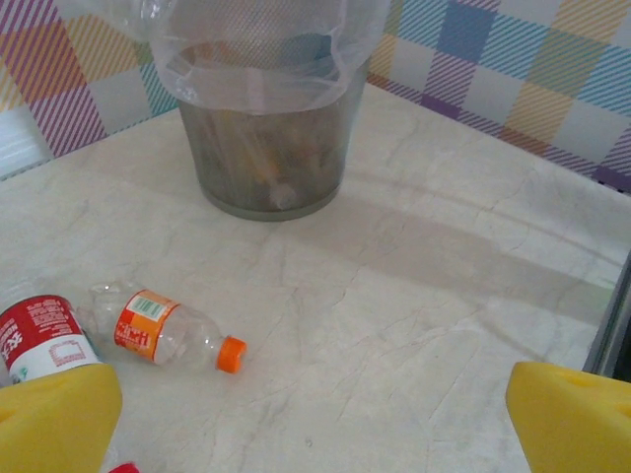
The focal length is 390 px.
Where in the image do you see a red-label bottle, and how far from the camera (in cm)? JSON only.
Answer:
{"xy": [39, 340], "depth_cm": 31.5}

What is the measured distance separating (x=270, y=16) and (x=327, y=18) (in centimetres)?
4.5

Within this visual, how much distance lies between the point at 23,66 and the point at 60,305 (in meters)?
0.36

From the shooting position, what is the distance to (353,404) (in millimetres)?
356

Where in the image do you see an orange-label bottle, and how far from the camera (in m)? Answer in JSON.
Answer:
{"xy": [163, 335], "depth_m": 0.337}

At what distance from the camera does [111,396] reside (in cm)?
9.0

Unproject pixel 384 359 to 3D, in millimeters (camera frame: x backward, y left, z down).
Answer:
(-387, -74, 122)

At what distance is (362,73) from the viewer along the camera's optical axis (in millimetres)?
418

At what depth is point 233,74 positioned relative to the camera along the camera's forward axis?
0.34 m

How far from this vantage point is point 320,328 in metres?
0.41

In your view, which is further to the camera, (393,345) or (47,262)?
(47,262)

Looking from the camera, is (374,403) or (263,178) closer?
(374,403)

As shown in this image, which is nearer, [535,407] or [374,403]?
[535,407]

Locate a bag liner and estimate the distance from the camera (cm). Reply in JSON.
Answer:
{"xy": [266, 59], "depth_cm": 33.0}

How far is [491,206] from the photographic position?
21.84 inches

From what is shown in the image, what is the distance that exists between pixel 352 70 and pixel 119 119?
1.553 feet

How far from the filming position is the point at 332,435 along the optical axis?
337mm

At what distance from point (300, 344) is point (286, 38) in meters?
0.28

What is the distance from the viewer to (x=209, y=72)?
34.1 cm

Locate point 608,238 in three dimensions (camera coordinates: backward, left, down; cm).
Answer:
(-52.3, -40.9, 0.2)
